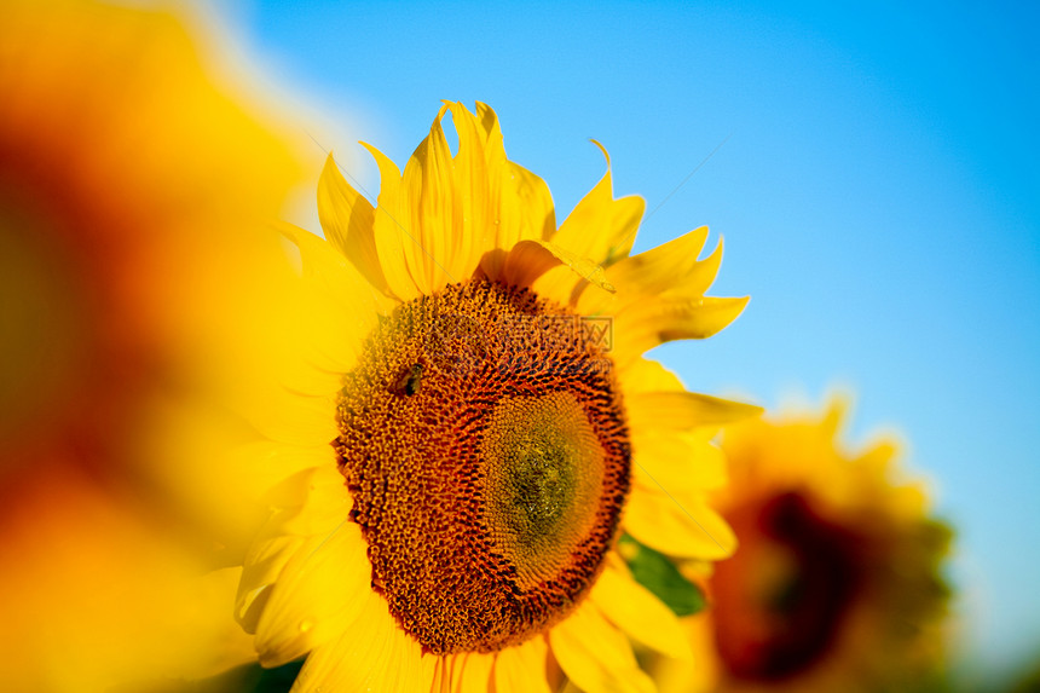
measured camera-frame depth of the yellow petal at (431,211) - 43.8 cm
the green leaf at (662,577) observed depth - 52.5 cm
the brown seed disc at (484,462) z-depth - 43.5 cm
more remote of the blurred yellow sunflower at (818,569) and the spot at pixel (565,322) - The blurred yellow sunflower at (818,569)
